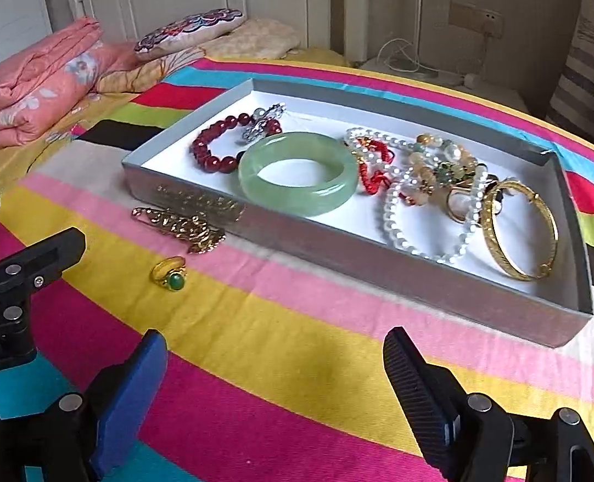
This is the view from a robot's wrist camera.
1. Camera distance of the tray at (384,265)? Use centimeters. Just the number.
15.4
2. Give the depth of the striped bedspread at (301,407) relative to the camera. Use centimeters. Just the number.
12.7
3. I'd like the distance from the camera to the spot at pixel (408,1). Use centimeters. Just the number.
82.3
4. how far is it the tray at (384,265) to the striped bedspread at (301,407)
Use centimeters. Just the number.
7.4
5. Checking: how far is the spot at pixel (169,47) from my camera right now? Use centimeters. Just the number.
82.0
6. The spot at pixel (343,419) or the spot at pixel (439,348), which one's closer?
spot at pixel (343,419)
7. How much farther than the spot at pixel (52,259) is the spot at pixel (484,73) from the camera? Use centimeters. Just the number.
74.8
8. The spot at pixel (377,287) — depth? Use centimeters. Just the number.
16.8
